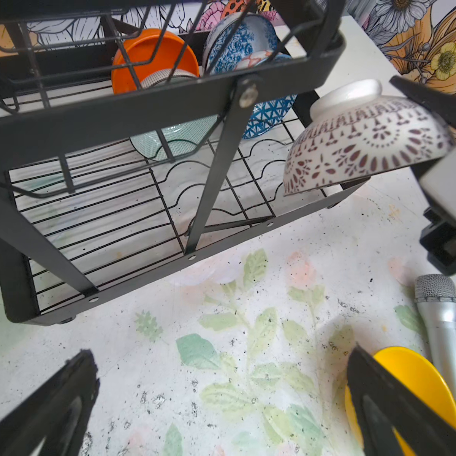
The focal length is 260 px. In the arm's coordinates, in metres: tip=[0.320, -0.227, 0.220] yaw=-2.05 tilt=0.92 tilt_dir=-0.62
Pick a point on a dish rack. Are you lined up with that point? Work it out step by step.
Dish rack: pixel (99, 219)
Going straight down, the gripper lands at: (185, 355)
Error right in the picture ≈ -0.113 m
Error up in the picture ≈ 0.140 m
Picture right, in the arm's axes = (cos(yaw), sin(yaw)) = (cos(-2.05), sin(-2.05)) = (-0.461, -0.887)
Picture up, in the arm's axes = (-sin(yaw), cos(yaw)) = (0.887, -0.461)
Move = error right · picture right + error up · picture up = -0.113 · (-0.461, -0.887) + 0.140 · (0.887, -0.461) = (0.176, 0.036) m
Goal = tip + move = (0.320, -0.227) + (0.176, 0.036) = (0.496, -0.191) m
Length of the move = √(0.176² + 0.036²) = 0.180 m
Lined up (within 0.02 m)? 0.180 ≥ 0.02, so no
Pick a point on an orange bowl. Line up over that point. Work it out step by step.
Orange bowl: pixel (142, 45)
Going straight down, the gripper lands at: (185, 355)
Error right in the picture ≈ -0.073 m
Error up in the picture ≈ 0.297 m
Picture right, in the arm's axes = (cos(yaw), sin(yaw)) = (cos(-2.05), sin(-2.05)) = (-0.461, -0.887)
Picture up, in the arm's axes = (-sin(yaw), cos(yaw)) = (0.887, -0.461)
Move = error right · picture right + error up · picture up = -0.073 · (-0.461, -0.887) + 0.297 · (0.887, -0.461) = (0.297, -0.072) m
Goal = tip + move = (0.320, -0.227) + (0.297, -0.072) = (0.617, -0.299) m
Length of the move = √(0.297² + (-0.072)²) = 0.306 m
Lined up before the move (within 0.02 m)? 0.306 ≥ 0.02, so no
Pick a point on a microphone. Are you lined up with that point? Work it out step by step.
Microphone: pixel (438, 301)
Going straight down, the gripper lands at: (185, 355)
Error right in the picture ≈ 0.310 m
Error up in the picture ≈ 0.055 m
Picture right, in the arm's axes = (cos(yaw), sin(yaw)) = (cos(-2.05), sin(-2.05)) = (-0.461, -0.887)
Picture up, in the arm's axes = (-sin(yaw), cos(yaw)) = (0.887, -0.461)
Move = error right · picture right + error up · picture up = 0.310 · (-0.461, -0.887) + 0.055 · (0.887, -0.461) = (-0.094, -0.300) m
Goal = tip + move = (0.320, -0.227) + (-0.094, -0.300) = (0.226, -0.527) m
Length of the move = √((-0.094)² + (-0.300)²) = 0.314 m
Lined up (within 0.02 m)? 0.314 ≥ 0.02, so no
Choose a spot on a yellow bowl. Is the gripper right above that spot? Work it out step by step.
Yellow bowl: pixel (410, 368)
Going straight down, the gripper lands at: (185, 355)
Error right in the picture ≈ 0.239 m
Error up in the picture ≈ -0.012 m
Picture right, in the arm's axes = (cos(yaw), sin(yaw)) = (cos(-2.05), sin(-2.05)) = (-0.461, -0.887)
Picture up, in the arm's axes = (-sin(yaw), cos(yaw)) = (0.887, -0.461)
Move = error right · picture right + error up · picture up = 0.239 · (-0.461, -0.887) + (-0.012) · (0.887, -0.461) = (-0.121, -0.206) m
Goal = tip + move = (0.320, -0.227) + (-0.121, -0.206) = (0.199, -0.433) m
Length of the move = √((-0.121)² + (-0.206)²) = 0.239 m
Lined up (within 0.02 m)? 0.239 ≥ 0.02, so no
